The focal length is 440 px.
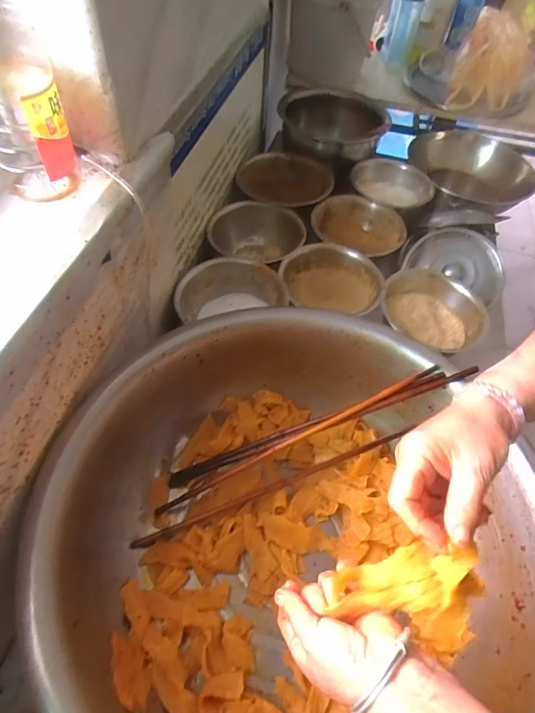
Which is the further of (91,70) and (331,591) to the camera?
(91,70)

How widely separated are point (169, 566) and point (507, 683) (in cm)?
37.6

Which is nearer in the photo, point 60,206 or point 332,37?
point 60,206

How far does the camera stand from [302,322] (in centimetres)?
61.1

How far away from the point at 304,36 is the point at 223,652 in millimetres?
1325

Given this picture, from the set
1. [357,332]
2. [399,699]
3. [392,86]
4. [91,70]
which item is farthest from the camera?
[392,86]

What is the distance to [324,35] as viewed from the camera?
115.5 cm

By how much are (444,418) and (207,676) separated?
0.394 metres

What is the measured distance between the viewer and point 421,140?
1.151 meters

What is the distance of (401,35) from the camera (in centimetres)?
128.8

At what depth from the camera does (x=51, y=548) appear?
1.374 ft

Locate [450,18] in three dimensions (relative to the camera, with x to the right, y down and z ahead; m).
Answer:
(0.513, -0.947, 1.230)

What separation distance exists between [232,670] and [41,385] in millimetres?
373

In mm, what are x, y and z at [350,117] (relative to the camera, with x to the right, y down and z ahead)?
(219, -629, 1156)

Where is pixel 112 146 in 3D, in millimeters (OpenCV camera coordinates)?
(-173, -234, 490)

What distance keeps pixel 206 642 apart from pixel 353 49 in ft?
4.782

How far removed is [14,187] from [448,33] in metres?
1.341

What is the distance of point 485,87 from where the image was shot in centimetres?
110.1

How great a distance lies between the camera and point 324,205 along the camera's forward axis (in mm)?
898

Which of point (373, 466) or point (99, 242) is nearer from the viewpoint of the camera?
point (99, 242)

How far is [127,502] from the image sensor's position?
1.914 feet

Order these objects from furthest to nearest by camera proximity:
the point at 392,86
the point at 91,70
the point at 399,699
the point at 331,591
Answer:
the point at 392,86 → the point at 91,70 → the point at 331,591 → the point at 399,699

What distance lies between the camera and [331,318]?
610 mm
